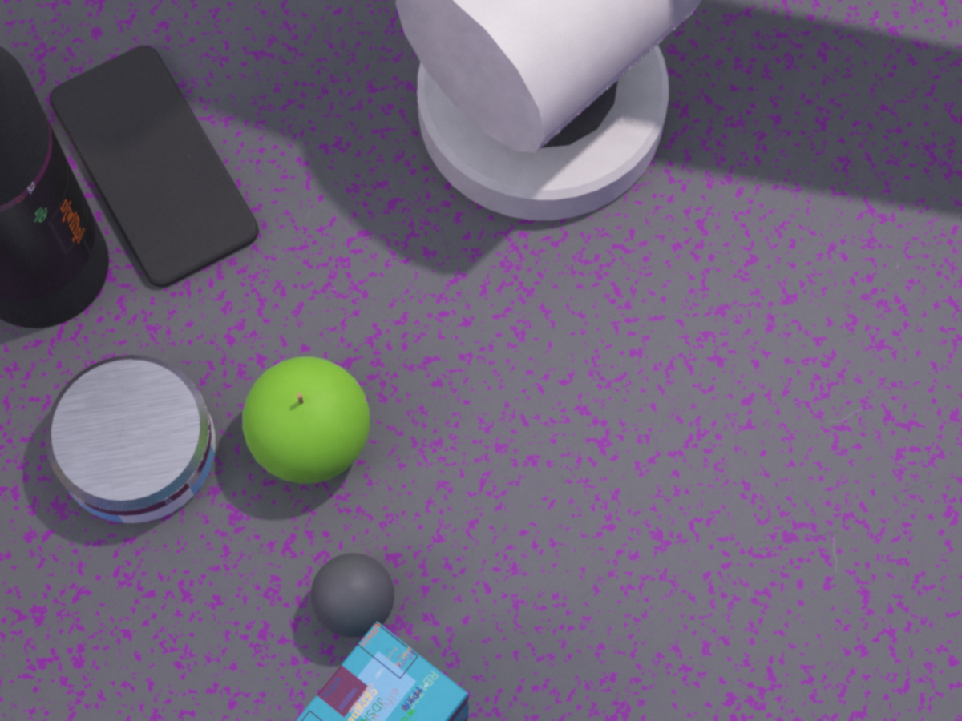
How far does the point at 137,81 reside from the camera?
3.330 feet

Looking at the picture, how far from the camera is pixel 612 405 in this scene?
95.9 cm

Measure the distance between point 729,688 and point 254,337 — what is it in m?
0.32

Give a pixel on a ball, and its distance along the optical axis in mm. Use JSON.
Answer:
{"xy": [352, 594], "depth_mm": 879}

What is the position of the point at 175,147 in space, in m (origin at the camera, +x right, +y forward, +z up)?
(-0.174, 1.001, 0.121)

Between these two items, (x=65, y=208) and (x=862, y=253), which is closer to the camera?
(x=65, y=208)

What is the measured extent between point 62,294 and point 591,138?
0.30 metres

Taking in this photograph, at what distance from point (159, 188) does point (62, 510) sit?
19.0cm

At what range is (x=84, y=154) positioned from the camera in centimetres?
99.9

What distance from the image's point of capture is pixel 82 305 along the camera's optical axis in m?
0.97

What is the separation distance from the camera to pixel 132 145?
1001 millimetres

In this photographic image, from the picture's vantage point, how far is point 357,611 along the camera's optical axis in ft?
2.89

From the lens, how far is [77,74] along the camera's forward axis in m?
1.02

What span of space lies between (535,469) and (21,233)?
0.964 feet

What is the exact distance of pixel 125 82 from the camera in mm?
1015

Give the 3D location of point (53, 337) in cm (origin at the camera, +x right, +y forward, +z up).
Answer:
(-23.5, 97.0, 1.3)

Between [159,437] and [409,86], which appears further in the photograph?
[409,86]
